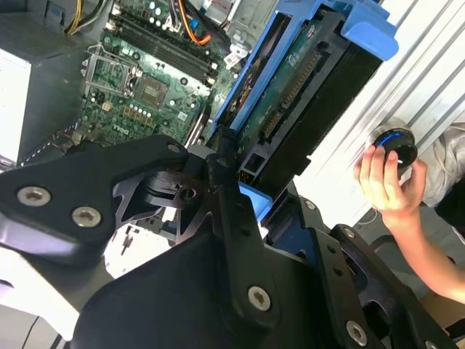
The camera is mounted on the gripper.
At what distance from the camera does the processor chip at (152,90) appear?
Answer: 431 millimetres
I'm curious how wide the processor chip at (152,90) is.
Answer: 41 millimetres
